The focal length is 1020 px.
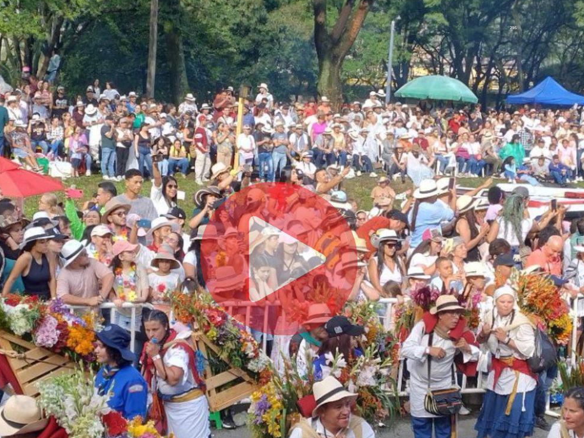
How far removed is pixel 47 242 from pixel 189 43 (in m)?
29.2

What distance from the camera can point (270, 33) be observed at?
39.3 meters

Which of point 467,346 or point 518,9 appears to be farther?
point 518,9

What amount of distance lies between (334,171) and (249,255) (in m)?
10.4

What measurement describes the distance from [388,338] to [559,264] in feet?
13.9

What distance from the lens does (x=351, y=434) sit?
5.71m

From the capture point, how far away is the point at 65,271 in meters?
8.68

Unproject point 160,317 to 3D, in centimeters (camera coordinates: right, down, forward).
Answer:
(-87, 65, 671)

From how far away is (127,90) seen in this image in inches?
1514

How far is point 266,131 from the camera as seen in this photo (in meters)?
23.8

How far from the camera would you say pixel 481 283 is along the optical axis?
30.4 feet

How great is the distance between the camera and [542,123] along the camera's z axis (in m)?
31.8

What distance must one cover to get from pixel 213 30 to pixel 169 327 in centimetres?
3033

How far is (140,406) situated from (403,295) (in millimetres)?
3878

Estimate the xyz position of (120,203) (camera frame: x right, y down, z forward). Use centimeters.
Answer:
(-179, -16, 1069)

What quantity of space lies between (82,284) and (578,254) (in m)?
5.12

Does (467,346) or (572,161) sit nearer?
(467,346)

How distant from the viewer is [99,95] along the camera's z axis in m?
27.3

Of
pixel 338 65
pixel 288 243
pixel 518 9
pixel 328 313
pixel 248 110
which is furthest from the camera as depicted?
pixel 518 9

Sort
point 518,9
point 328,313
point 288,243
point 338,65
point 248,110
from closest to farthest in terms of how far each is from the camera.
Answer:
point 328,313, point 288,243, point 248,110, point 338,65, point 518,9

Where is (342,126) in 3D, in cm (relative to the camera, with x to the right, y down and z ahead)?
(124, -227, 2515)

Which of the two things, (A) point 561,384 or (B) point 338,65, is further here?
(B) point 338,65

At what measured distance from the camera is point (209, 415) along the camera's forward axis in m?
8.49
